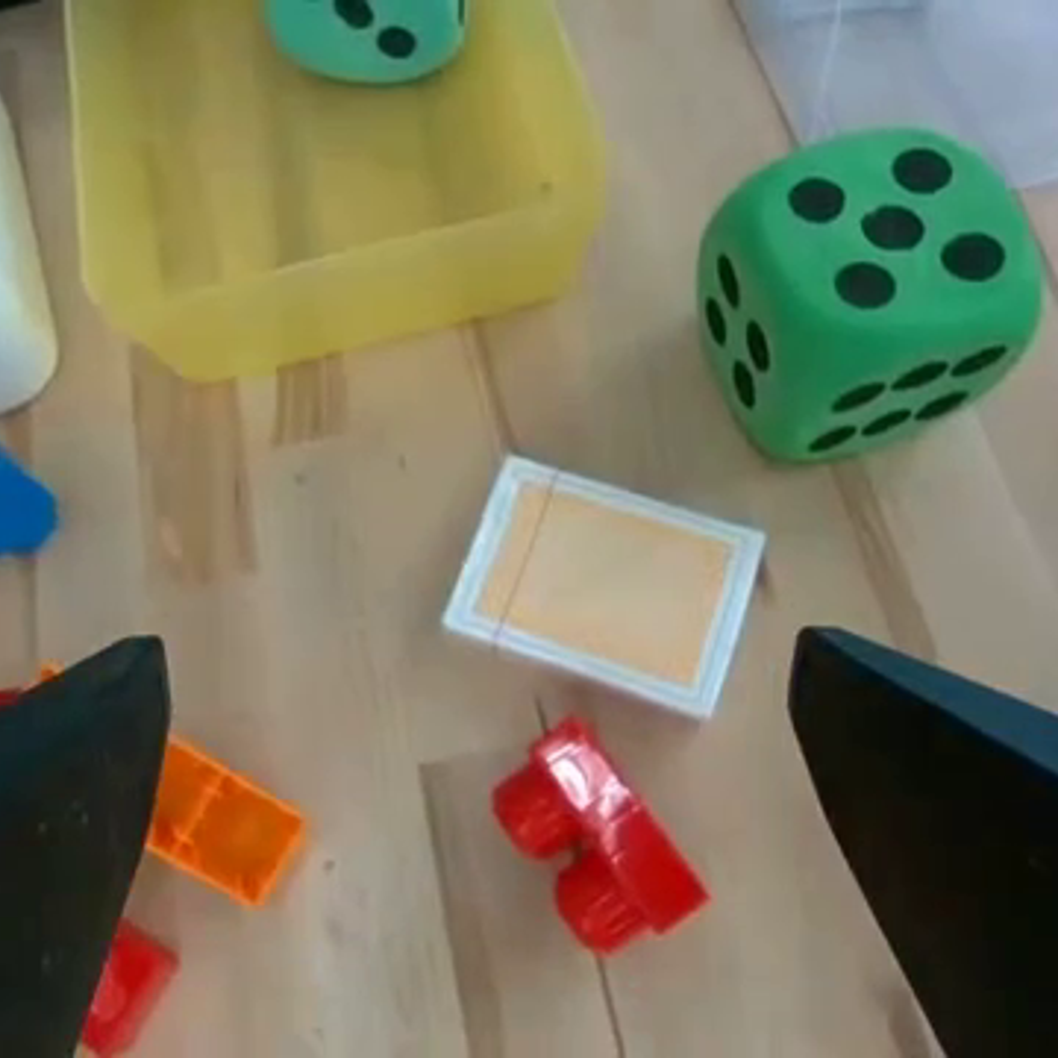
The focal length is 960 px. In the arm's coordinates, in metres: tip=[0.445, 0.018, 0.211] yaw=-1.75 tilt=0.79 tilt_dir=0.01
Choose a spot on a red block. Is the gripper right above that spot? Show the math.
Red block: pixel (630, 886)
Going straight down, the gripper lands at: (568, 842)
Gap right in the image ≈ 0.018 m
Gap up in the image ≈ -0.013 m
Image right, in the arm's axes = (cos(yaw), sin(yaw)) = (cos(-1.75), sin(-1.75)) = (-0.178, -0.984)
Image up, in the arm's axes = (-sin(yaw), cos(yaw)) = (0.984, -0.178)
Move = gap right × image right + gap up × image up = 0.018 × (-0.178, -0.984) + (-0.013) × (0.984, -0.178) = (-0.016, -0.015) m
Goal = tip + move = (0.445, 0.018) + (-0.016, -0.015) = (0.429, 0.003) m
Length of the move = √((-0.016)² + (-0.015)²) = 0.022 m
Lined up (within 0.02 m)? 0.022 ≥ 0.02, so no
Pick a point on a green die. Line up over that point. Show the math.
Green die: pixel (871, 274)
Going straight down, the gripper lands at: (568, 842)
Gap right in the image ≈ 0.098 m
Gap up in the image ≈ 0.150 m
Image right, in the arm's axes = (cos(yaw), sin(yaw)) = (cos(-1.75), sin(-1.75)) = (-0.178, -0.984)
Image up, in the arm's axes = (-sin(yaw), cos(yaw)) = (0.984, -0.178)
Move = gap right × image right + gap up × image up = 0.098 × (-0.178, -0.984) + 0.150 × (0.984, -0.178) = (0.130, -0.123) m
Goal = tip + move = (0.445, 0.018) + (0.130, -0.123) = (0.575, -0.105) m
Length of the move = √(0.130² + (-0.123)²) = 0.179 m
Lined up to begin with (within 0.02 m)? 0.179 ≥ 0.02, so no
